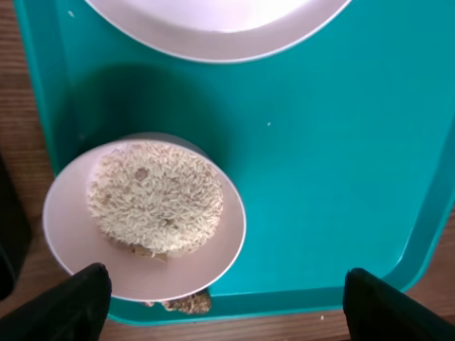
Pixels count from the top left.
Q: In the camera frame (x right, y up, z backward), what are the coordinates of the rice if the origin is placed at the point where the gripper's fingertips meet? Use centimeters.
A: [-4.9, 1.5, -11.5]
